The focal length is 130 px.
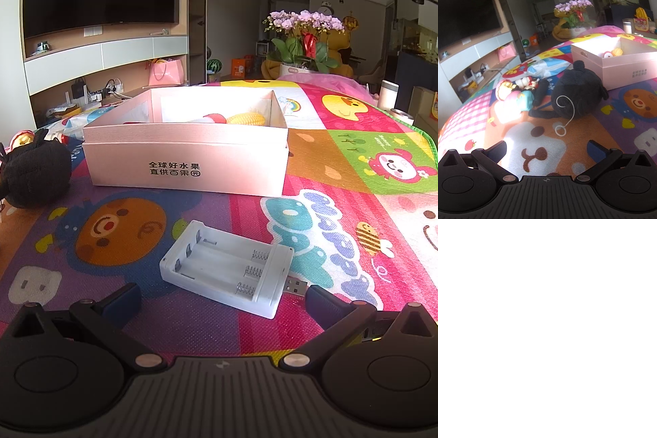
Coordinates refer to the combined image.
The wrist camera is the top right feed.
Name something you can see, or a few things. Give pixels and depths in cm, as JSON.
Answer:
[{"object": "box", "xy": [630, 70], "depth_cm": 20.5}, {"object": "blue-and-white packet", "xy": [547, 66], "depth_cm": 32.1}, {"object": "plush", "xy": [577, 94], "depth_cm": 15.6}, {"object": "mat", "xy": [519, 145], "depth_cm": 18.6}]

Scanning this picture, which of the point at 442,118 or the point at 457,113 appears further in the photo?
the point at 442,118

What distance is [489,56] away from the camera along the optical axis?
1.860m

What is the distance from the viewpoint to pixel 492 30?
168.2cm

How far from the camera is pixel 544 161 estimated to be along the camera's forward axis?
0.503 feet

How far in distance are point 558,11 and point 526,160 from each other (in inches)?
55.76

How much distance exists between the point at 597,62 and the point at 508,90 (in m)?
0.194

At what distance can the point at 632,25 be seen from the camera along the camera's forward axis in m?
1.327

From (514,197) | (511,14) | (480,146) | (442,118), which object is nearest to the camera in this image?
(514,197)

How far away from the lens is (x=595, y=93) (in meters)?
0.163

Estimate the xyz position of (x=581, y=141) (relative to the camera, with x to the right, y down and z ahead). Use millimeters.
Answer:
(47, 43, 163)

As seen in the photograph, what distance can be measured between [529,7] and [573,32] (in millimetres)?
4738

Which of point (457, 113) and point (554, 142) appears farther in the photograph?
point (457, 113)

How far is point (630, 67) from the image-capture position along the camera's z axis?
0.201 m

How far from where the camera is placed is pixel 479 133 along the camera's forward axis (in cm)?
23.1

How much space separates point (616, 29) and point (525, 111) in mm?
880

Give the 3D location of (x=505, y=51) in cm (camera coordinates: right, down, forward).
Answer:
(-75.3, -105.0, 201.2)

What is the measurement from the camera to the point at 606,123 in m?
0.172
